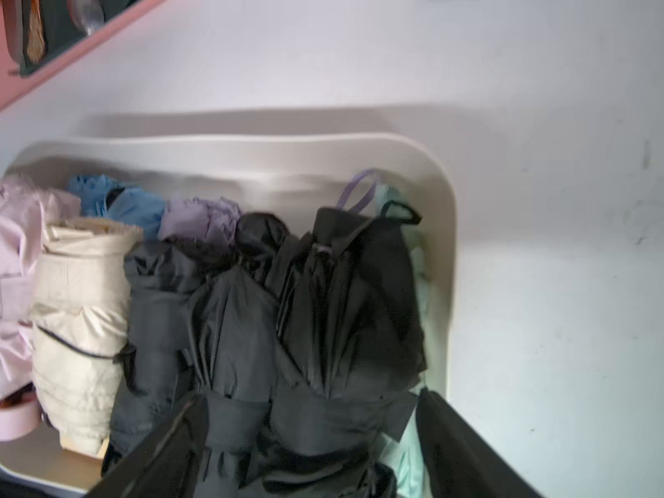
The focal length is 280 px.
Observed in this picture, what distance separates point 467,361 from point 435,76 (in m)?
0.23

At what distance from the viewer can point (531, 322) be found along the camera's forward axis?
24.2 cm

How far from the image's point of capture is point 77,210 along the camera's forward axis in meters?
0.21

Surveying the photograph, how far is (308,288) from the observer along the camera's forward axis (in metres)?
0.15

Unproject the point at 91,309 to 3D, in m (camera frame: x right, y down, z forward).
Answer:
(-0.157, 0.037, 0.168)

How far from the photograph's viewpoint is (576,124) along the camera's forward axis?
0.24m

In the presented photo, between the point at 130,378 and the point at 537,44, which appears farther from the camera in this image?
the point at 537,44

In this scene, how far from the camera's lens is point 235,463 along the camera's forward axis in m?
0.15

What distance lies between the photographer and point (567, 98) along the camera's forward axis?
244 millimetres

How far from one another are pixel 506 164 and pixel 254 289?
228 millimetres

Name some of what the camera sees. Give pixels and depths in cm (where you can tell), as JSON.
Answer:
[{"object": "black umbrella", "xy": [340, 302], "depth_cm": 14.5}, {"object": "storage box", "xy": [255, 145]}]

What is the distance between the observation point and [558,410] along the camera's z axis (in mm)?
238

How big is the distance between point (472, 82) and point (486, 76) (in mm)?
12

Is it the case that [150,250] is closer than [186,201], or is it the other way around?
[150,250]

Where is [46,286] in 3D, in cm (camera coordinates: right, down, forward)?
(-18.6, 2.3, 16.5)

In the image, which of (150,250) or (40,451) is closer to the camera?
(150,250)

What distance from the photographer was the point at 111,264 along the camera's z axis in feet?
0.56

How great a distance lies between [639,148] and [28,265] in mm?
465
